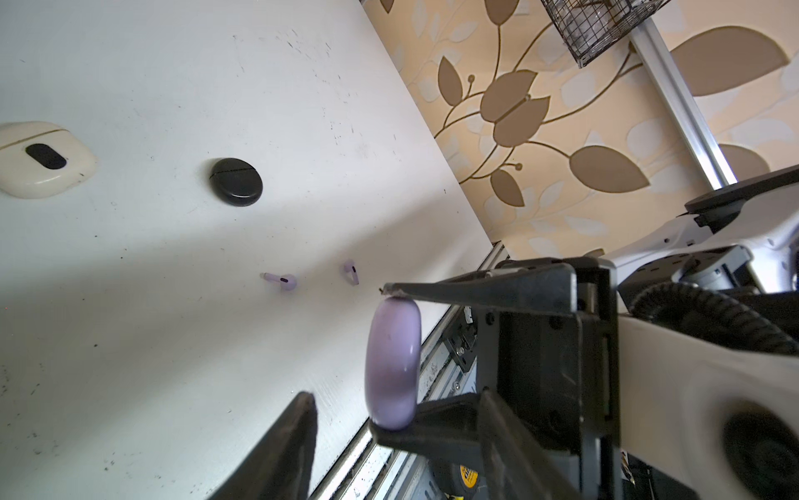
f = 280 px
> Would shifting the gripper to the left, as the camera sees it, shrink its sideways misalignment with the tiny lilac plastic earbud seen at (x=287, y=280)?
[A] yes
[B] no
[A] yes
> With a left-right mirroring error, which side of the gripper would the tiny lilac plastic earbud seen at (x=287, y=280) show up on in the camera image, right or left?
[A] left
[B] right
[B] right
